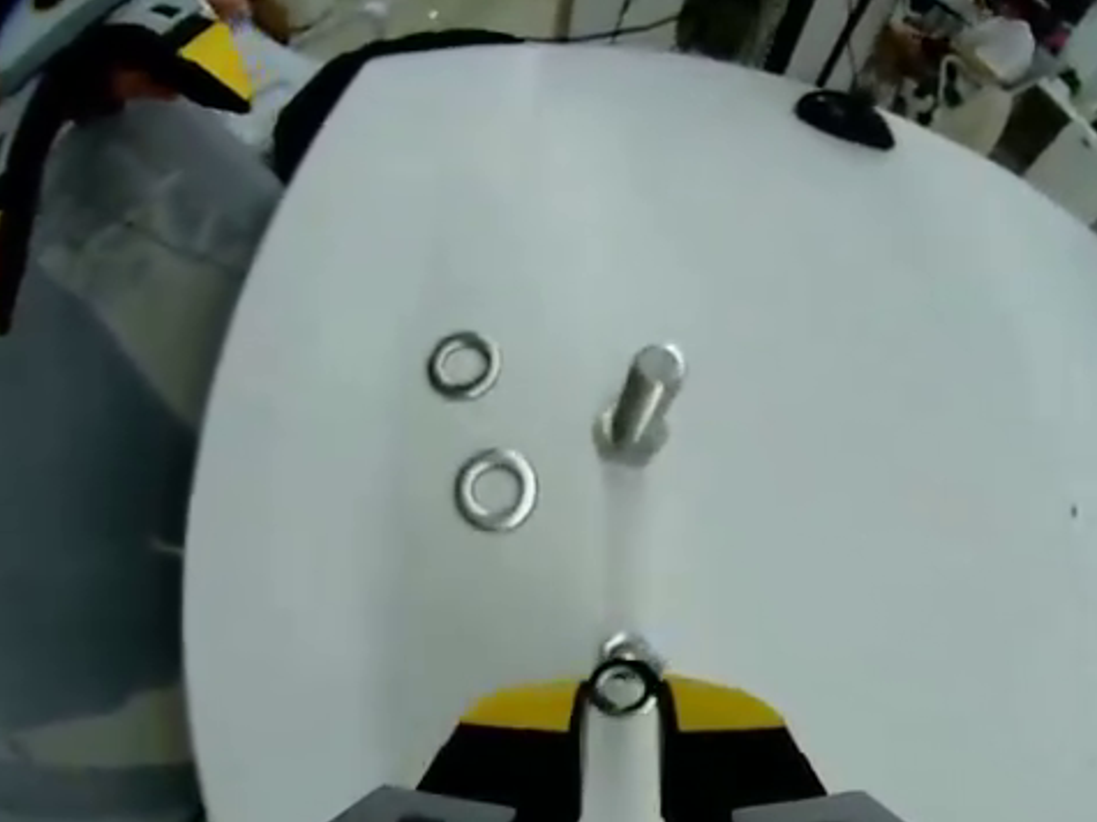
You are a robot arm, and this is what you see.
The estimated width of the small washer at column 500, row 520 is 1.4 in.
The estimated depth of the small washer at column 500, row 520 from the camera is 8.0 in.
